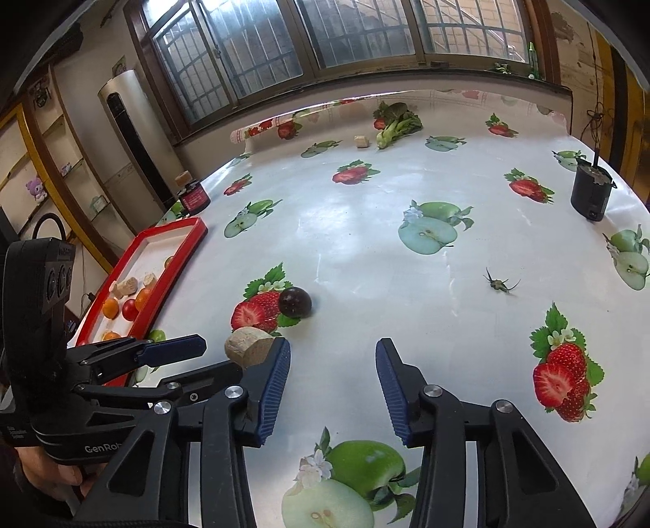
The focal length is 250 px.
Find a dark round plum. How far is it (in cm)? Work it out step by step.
Location: (294, 301)
Edges: (278, 302), (311, 302)
Size in the image = 311 - 278 = 33 px
Real size: about 2.8 cm
Depth = focal length * real size / size in the image = 250 * 2.8 / 33 = 21.2 cm
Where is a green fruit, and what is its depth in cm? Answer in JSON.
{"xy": [364, 464], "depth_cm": 12.4}
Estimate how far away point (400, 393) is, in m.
0.080
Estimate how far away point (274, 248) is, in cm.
29.0
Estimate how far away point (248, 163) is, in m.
0.580
